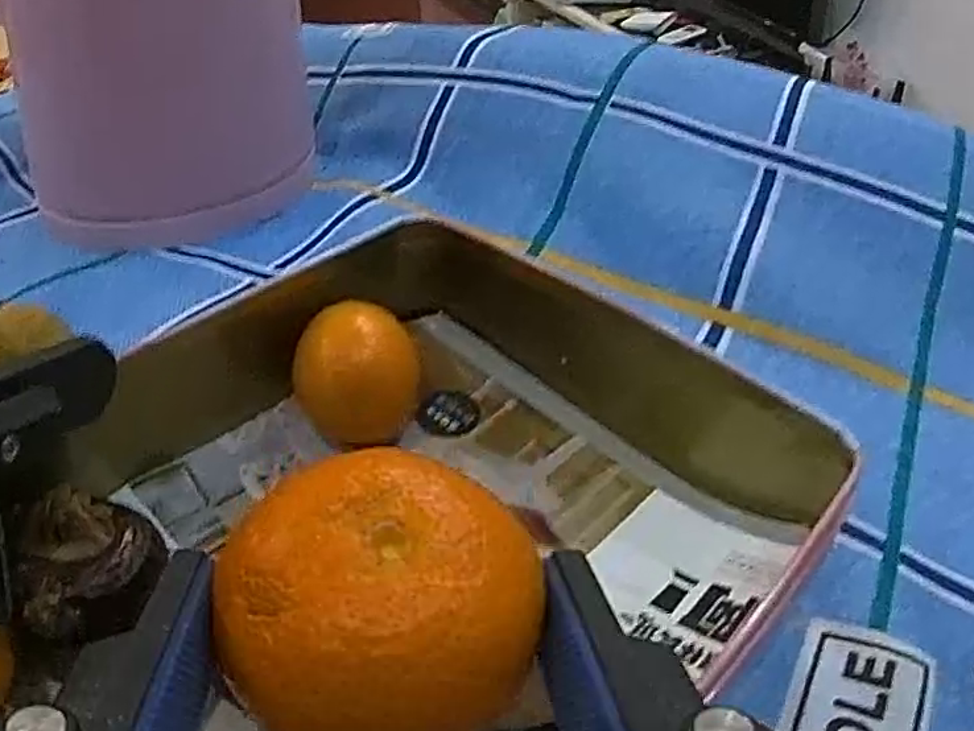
Could you tell me whether the large orange located at 380,599 would fit into a gap 0.8 in wide? Yes or no?
Answer: No
